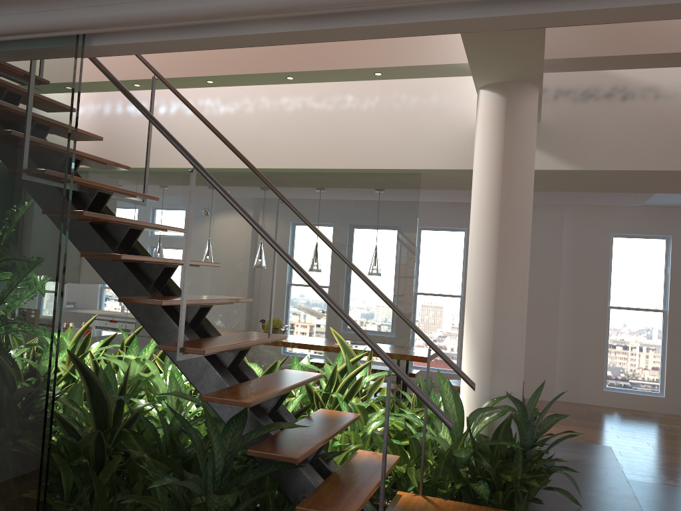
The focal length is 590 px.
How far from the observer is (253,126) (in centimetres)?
448

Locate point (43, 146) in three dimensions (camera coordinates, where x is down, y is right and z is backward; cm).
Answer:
(-39, -107, -213)

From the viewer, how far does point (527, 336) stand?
8167 millimetres

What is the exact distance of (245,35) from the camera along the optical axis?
1982 mm

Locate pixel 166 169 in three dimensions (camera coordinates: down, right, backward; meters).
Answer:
(-0.70, -1.41, -4.78)

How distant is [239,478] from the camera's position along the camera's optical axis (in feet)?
7.72

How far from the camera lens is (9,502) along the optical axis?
209cm

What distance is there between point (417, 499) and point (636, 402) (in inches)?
252

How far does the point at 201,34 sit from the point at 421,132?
7.56 feet

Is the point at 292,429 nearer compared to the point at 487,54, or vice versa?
the point at 292,429

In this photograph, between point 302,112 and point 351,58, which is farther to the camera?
point 302,112

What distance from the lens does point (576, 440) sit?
19.7 feet

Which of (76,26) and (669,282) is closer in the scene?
(76,26)

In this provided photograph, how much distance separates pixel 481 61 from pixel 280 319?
244 cm

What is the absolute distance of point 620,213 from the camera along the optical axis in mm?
8010

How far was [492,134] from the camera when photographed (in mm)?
3131

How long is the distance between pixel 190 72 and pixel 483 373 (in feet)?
8.46

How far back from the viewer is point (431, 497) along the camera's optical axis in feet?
8.63

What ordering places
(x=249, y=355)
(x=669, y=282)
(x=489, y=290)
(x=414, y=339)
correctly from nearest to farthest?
(x=489, y=290) < (x=249, y=355) < (x=669, y=282) < (x=414, y=339)

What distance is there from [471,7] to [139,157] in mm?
3649

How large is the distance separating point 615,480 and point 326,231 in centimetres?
249

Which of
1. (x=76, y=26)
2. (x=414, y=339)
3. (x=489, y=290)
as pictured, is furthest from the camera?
(x=414, y=339)

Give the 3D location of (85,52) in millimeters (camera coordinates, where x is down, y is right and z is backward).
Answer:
(-771, -968, -2239)
